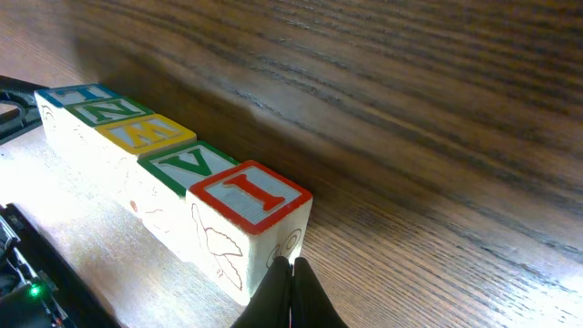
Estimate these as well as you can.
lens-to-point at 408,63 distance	2.8 in
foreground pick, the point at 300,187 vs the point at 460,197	The point at 460,197
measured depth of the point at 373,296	4.0 in
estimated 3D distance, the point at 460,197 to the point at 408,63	1.4 in
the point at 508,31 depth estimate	2.3 in
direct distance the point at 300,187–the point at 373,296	1.8 in
